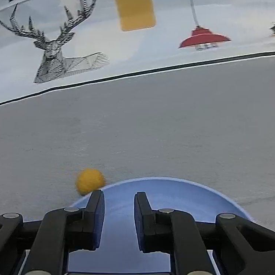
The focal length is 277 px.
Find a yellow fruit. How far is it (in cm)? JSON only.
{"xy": [90, 180], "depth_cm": 26.5}
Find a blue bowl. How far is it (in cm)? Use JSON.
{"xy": [159, 192], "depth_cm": 23.7}
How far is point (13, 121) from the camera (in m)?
0.372
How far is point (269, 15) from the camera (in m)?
0.399
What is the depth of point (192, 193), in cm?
22.5
